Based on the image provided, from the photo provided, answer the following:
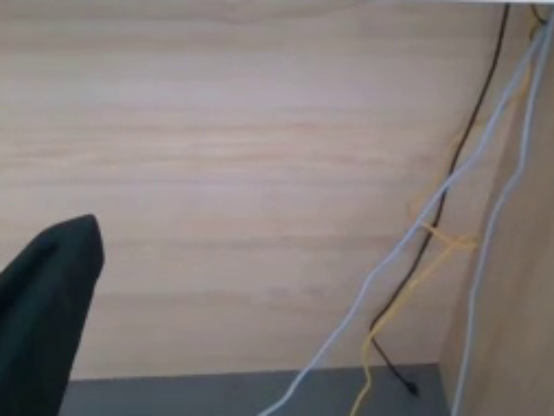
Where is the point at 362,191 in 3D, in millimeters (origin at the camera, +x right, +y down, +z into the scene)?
(117, -19, 958)

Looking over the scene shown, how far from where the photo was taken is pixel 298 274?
106.3cm

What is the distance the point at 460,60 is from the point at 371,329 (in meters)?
0.494

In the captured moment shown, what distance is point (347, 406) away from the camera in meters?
1.168

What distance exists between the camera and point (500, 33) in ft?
2.656

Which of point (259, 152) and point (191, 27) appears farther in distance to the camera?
point (259, 152)

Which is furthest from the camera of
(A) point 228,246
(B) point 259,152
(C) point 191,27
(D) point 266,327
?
(D) point 266,327

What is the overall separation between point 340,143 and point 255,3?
21.3cm

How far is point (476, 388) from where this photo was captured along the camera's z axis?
1.040m

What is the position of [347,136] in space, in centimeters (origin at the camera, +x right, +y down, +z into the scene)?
(8.9, -8.5, 89.6)

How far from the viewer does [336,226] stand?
1000mm

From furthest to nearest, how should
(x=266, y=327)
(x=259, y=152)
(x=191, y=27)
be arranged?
(x=266, y=327) > (x=259, y=152) > (x=191, y=27)

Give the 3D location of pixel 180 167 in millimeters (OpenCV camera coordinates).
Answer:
(-118, -47, 916)

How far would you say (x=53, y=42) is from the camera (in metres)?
0.796

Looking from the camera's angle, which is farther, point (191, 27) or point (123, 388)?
point (123, 388)

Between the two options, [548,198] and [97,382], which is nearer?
[548,198]

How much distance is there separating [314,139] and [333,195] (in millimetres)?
100

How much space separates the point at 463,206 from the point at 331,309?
0.908ft

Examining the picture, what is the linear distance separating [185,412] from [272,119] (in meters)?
0.549

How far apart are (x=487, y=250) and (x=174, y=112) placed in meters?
0.466

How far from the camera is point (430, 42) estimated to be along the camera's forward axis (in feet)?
2.668

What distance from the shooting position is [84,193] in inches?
36.86

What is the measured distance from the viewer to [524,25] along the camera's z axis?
2.600 ft
